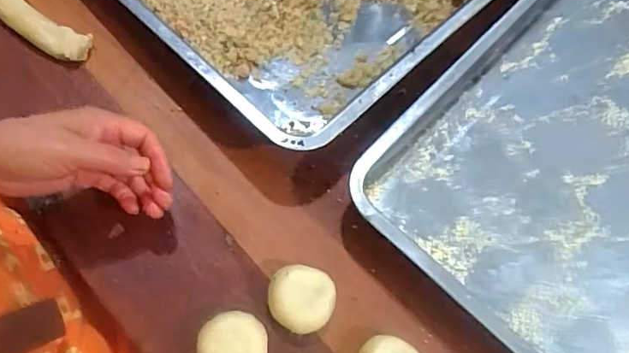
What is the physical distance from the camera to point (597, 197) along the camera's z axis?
1.604 ft

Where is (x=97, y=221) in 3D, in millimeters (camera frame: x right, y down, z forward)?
(-192, 40, 415)

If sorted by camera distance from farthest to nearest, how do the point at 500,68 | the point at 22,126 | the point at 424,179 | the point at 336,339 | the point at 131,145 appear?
the point at 500,68, the point at 424,179, the point at 336,339, the point at 131,145, the point at 22,126

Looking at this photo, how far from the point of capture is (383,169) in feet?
1.488

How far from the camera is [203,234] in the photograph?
432 millimetres

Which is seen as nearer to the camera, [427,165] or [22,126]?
[22,126]

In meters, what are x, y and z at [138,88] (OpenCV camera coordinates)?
(-0.177, -0.088, 0.472)

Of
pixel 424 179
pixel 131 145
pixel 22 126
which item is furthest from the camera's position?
pixel 424 179

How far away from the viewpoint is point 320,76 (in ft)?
1.592

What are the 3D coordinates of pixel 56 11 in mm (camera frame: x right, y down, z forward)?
(-271, -173, 482)

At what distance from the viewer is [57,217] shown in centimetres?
41.1

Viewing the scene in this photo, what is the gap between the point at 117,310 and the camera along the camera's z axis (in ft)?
1.307

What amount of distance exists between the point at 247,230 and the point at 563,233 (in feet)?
0.919

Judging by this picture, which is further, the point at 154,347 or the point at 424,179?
the point at 424,179

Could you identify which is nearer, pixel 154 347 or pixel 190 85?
pixel 154 347

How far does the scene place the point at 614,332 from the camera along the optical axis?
1.485ft

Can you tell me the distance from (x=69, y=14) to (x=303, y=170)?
29.4 centimetres

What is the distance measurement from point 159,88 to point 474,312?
13.50 inches

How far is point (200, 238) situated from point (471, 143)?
0.270m

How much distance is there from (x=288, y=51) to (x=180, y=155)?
0.493 feet

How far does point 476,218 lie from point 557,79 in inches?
7.02

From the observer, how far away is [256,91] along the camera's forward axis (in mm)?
468

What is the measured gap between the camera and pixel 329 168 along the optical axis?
46.5cm
